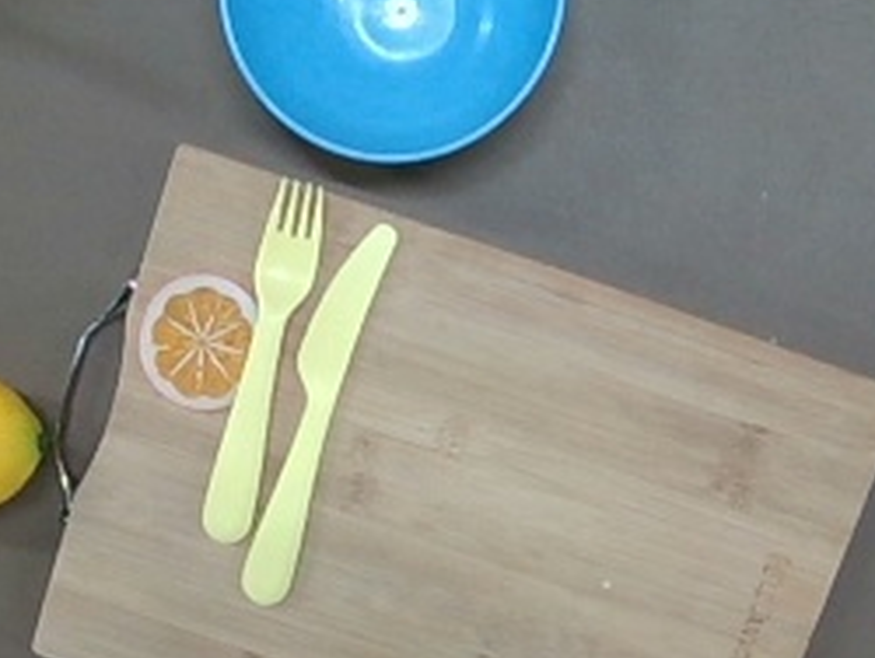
In a selfie-style mirrored version of this photo, is the orange located at [197, 327] on the right side? Yes
To centre the cutting board located at [586, 512], which direction would be counterproductive to pan, left or right? Left
